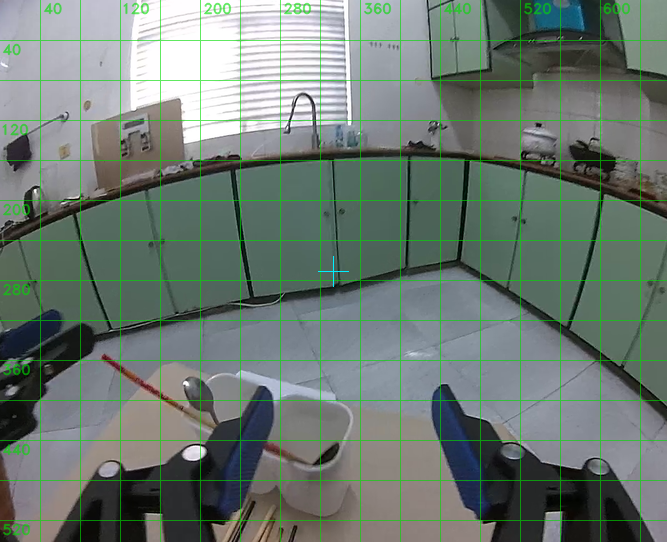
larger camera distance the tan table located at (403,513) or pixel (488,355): Pixel (488,355).
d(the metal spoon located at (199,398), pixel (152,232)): 134.2 cm.
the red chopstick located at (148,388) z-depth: 21.2 cm.
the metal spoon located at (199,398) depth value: 25.3 cm.
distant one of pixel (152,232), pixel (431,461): Pixel (152,232).
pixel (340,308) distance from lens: 160.1 cm.
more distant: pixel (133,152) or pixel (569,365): Pixel (133,152).
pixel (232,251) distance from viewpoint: 149.6 cm.
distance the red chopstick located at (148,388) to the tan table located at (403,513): 27.0 cm.
